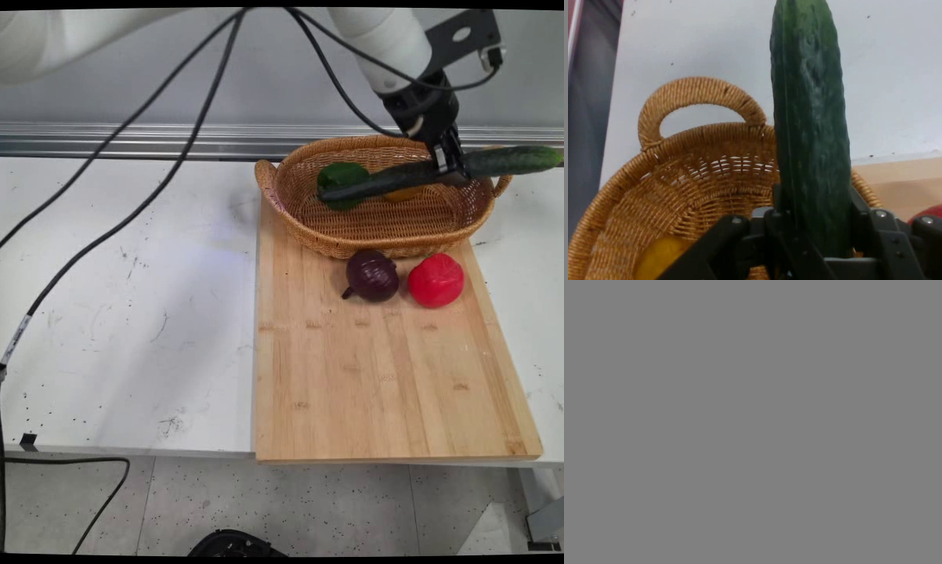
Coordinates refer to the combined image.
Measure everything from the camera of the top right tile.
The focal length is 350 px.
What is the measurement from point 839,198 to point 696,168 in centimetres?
21.3

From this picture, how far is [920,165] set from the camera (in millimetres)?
338

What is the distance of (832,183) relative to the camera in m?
0.138

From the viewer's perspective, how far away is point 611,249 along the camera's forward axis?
1.032 feet

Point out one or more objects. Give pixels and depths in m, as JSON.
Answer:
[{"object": "cucumber", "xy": [810, 129], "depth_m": 0.136}]

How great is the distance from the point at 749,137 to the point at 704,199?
8.7 cm

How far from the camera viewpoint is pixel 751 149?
12.42 inches

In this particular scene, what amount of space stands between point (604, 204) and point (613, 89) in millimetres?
184

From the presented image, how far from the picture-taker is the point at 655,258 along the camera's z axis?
0.947 feet

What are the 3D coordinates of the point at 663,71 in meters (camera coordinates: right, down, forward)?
(-0.111, -0.082, 0.431)

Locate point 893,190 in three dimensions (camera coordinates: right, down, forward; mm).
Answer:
(130, 48, 335)

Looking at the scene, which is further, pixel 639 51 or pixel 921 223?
pixel 639 51

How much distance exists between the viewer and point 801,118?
5.36 inches

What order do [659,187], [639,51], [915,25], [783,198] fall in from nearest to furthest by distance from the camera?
[783,198]
[659,187]
[915,25]
[639,51]

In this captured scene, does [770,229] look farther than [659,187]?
No

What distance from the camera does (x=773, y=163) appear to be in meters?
0.323

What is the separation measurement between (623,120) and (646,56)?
0.088 m

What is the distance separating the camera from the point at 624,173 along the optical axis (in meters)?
0.306
